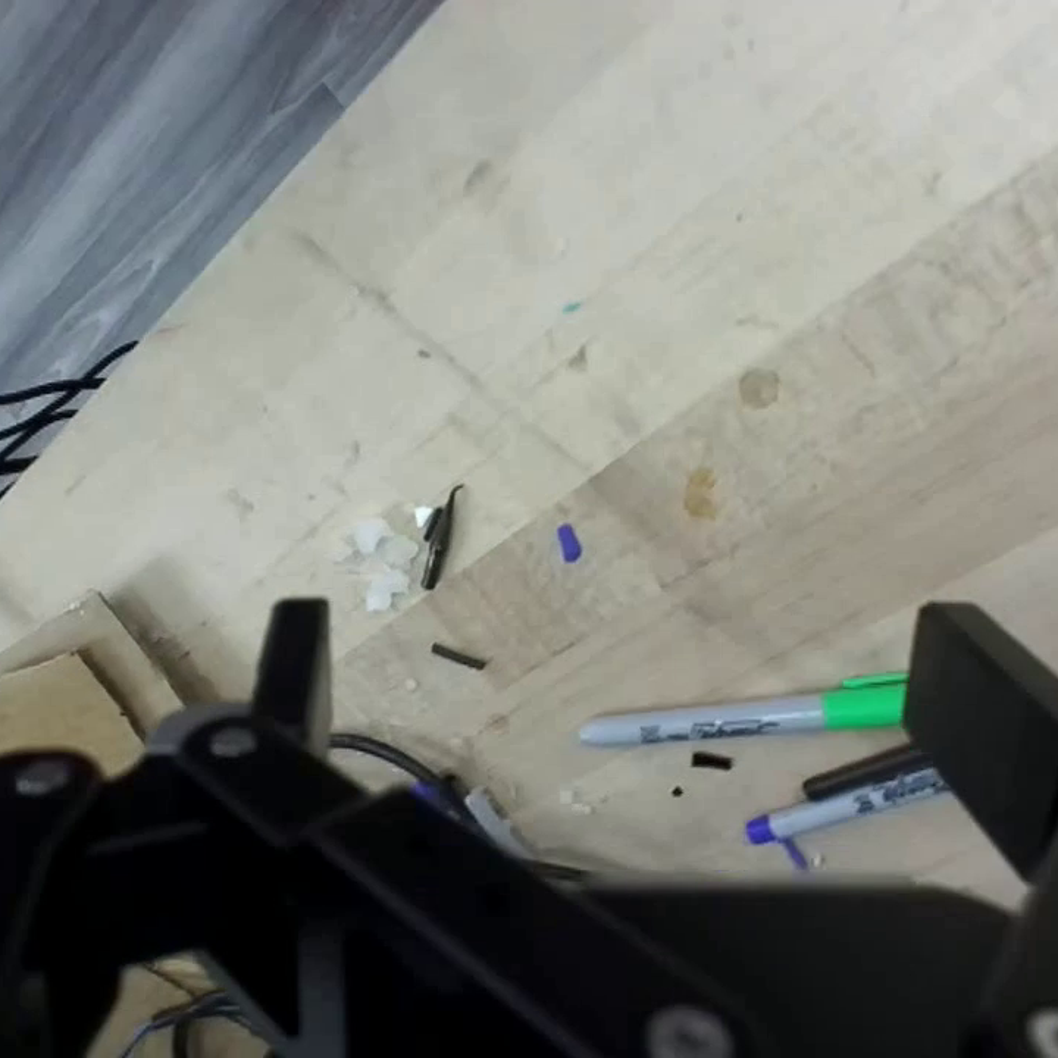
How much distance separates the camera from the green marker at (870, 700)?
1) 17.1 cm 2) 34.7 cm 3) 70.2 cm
2) 34.7 cm

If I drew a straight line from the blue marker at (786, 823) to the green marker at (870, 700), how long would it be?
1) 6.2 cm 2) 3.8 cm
1) 6.2 cm

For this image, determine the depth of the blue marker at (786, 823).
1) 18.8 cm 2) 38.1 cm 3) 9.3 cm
2) 38.1 cm

